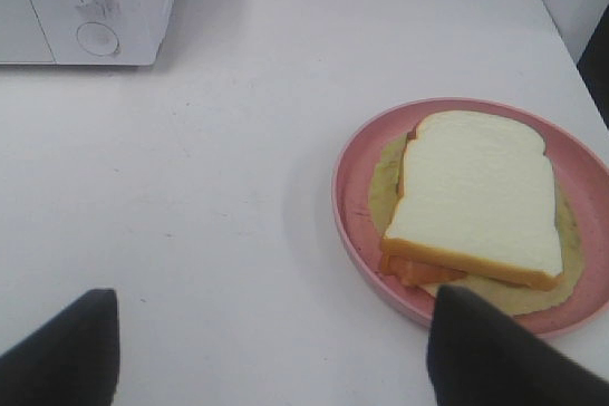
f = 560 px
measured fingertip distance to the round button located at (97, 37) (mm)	439
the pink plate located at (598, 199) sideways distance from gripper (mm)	right by 244
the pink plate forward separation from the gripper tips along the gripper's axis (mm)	278
